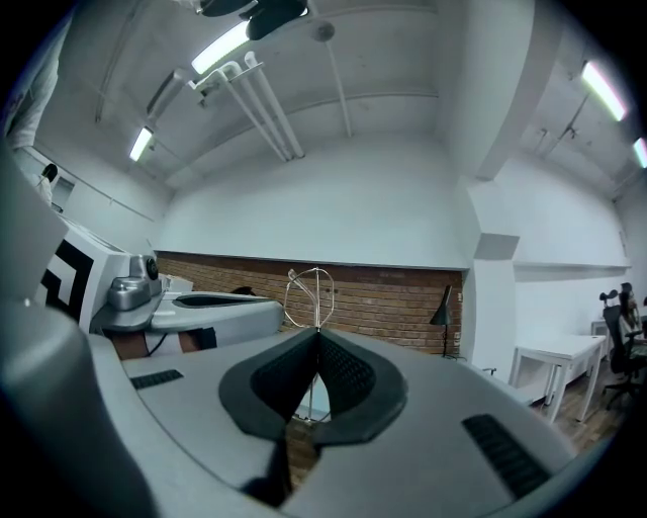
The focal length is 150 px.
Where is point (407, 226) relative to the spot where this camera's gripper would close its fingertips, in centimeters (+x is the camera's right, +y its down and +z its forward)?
(68.6, -29.8, 101.9)

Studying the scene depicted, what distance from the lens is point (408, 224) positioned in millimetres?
1127

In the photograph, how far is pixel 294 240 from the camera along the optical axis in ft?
4.491

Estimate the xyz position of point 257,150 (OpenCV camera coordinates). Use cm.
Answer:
(-101.9, -163.9, 196.9)

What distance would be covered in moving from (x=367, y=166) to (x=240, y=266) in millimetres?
1764

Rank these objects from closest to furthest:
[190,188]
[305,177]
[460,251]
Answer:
[460,251]
[305,177]
[190,188]

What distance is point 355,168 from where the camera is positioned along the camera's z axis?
1.432 m

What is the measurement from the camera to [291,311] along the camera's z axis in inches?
52.11

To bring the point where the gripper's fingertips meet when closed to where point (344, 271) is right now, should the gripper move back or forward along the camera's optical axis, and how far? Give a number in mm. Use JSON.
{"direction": "forward", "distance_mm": 1194}

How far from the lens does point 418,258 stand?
40.81 inches

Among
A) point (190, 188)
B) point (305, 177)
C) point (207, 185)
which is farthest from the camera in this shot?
point (190, 188)

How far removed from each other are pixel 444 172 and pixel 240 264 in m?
2.383

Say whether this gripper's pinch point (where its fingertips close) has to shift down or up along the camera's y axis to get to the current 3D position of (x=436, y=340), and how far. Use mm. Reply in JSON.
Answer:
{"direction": "down", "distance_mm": 598}

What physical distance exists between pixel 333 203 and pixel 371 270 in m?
0.694

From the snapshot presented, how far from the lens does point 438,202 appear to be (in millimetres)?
1102

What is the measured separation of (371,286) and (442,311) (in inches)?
21.83

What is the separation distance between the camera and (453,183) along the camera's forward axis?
1.101 metres

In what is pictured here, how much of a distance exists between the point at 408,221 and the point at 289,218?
1.084 metres

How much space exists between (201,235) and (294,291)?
1.679m

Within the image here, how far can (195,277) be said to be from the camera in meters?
1.831

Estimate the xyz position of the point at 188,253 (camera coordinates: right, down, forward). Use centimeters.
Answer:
(-205.4, -4.9, 188.4)

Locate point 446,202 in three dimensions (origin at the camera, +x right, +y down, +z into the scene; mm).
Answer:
(1069, -468, 1080)

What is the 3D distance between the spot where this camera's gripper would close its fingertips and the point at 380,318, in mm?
1186

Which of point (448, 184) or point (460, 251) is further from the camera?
point (448, 184)

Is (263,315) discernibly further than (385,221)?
No

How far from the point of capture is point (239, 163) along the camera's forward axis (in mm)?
2126
